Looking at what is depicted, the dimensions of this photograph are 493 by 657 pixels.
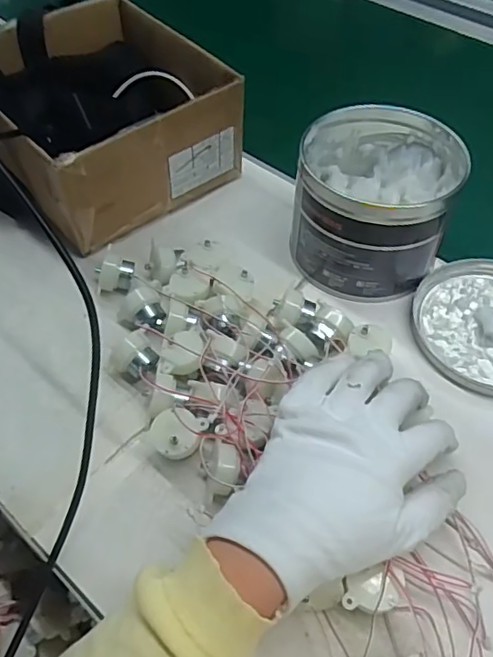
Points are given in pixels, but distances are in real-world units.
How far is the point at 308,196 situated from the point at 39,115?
0.284 metres

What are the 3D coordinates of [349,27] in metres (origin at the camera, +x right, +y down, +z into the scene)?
(0.201, -0.589, 1.100)

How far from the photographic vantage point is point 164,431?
1.207 feet

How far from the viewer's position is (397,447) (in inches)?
12.72

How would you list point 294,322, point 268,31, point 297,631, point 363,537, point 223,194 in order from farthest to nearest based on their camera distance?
point 268,31 → point 223,194 → point 294,322 → point 297,631 → point 363,537

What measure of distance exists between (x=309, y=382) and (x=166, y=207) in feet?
0.823

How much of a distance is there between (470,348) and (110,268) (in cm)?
29.4

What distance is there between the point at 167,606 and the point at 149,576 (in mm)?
22

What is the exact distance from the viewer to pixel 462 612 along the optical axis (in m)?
0.327

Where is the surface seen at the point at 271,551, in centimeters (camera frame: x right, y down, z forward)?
(1.2, 10.8, 27.4)

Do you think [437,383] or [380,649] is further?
[437,383]

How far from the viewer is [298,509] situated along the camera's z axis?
0.945 ft

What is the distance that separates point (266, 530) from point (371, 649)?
0.106 meters

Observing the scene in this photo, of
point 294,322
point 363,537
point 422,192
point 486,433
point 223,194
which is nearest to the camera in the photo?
point 363,537

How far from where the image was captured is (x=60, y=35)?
0.537 meters

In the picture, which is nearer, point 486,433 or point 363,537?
point 363,537

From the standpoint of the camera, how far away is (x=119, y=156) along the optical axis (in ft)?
1.465

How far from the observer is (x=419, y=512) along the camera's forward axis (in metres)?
0.316

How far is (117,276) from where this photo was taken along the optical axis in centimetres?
46.0

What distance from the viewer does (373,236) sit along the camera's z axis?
446 mm

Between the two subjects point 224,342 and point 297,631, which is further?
point 224,342

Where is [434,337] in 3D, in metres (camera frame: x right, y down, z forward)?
(0.150, 0.007, 0.447)

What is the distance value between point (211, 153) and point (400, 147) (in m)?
0.167
